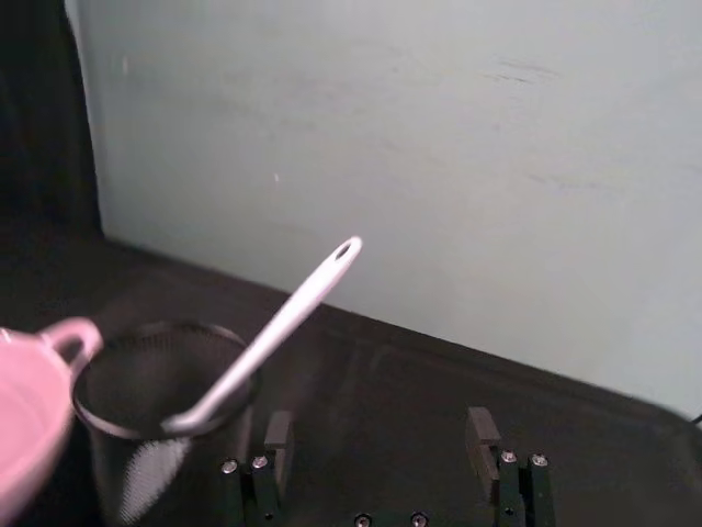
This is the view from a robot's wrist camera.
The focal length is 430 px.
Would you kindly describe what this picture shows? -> A white-handled utensil leans in a black mesh holder beside a pink handled container, with a gripper's dark jaws at the bottom edge and a pale wall behind.
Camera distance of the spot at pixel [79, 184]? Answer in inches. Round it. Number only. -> 34
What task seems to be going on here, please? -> Possibly picking up or placing a utensil
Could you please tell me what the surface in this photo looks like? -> It is a dark, black surface with a plain pale grey wall behind it.
